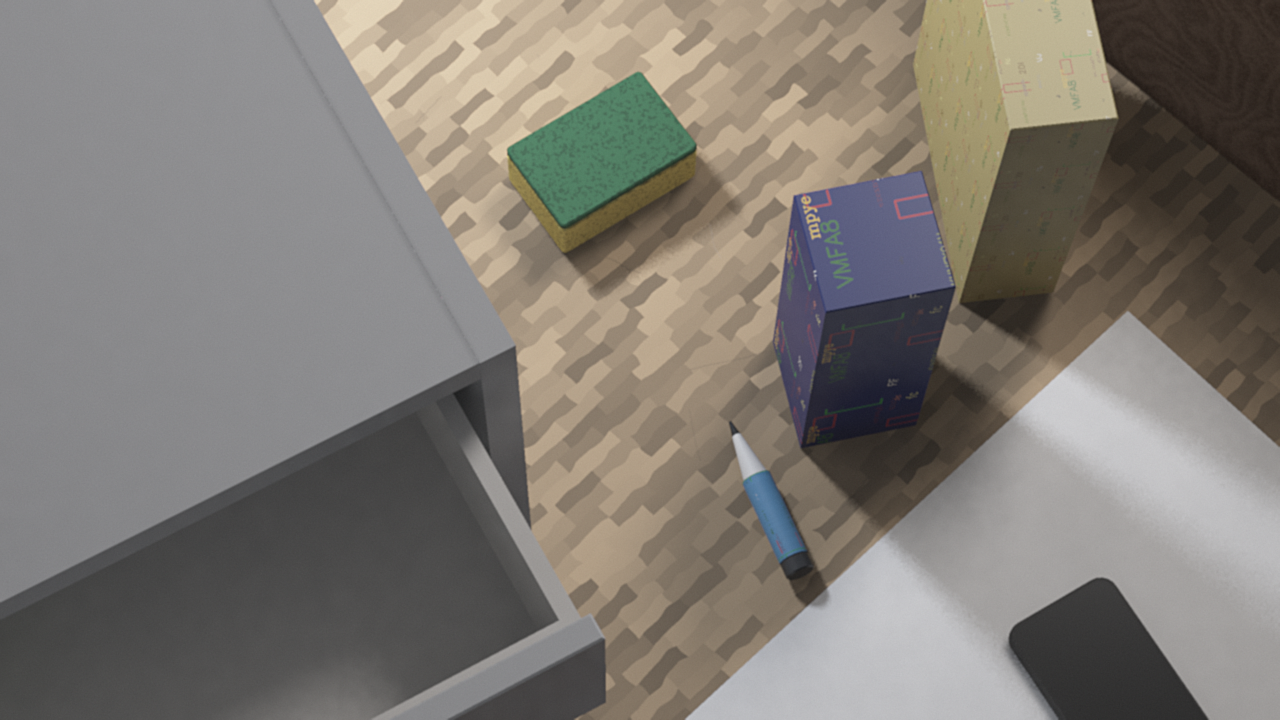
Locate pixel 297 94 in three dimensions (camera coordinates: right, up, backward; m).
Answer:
(-0.143, 0.111, -1.082)

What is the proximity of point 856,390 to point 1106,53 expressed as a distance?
0.408 metres

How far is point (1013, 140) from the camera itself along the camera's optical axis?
1.370 meters

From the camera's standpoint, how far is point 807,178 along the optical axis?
1592 mm

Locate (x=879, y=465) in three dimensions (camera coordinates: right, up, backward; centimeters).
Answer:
(14.0, -6.2, -151.8)

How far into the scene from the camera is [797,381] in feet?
4.861

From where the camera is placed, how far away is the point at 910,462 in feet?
4.984

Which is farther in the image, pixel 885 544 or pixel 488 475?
pixel 885 544

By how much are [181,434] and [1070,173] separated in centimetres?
58.7

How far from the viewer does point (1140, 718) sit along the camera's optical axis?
1.449 metres

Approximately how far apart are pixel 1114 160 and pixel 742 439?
0.301 m

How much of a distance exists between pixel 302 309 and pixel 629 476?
0.496 metres

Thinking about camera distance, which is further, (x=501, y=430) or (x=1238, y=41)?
(x=1238, y=41)

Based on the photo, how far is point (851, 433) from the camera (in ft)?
4.974

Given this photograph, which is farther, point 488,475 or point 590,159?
point 590,159

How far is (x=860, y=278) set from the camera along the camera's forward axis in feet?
4.431

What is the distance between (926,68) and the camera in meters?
1.579
